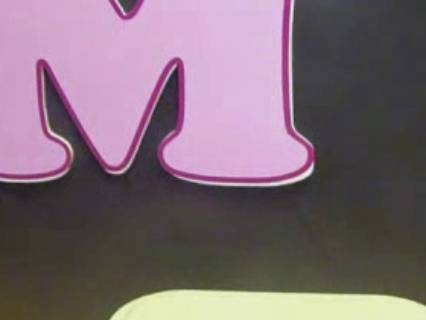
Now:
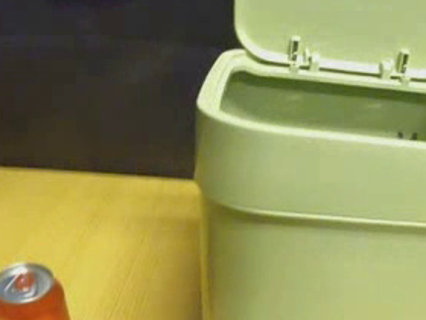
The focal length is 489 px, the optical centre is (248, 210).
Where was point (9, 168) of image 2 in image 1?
out of view
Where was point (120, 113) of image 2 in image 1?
[72, 298]
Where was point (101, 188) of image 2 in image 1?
out of view
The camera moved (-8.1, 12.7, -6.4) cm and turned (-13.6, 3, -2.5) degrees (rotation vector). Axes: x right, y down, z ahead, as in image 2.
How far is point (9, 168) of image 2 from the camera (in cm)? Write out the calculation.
Match in image 1: out of view, so can't triangulate
Estimated depth ≈ 73.4 cm
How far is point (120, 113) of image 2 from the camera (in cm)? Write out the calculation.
Match in image 1: (72, 298)
Lens distortion: too large to triangulate
Estimated depth ≈ 64.5 cm
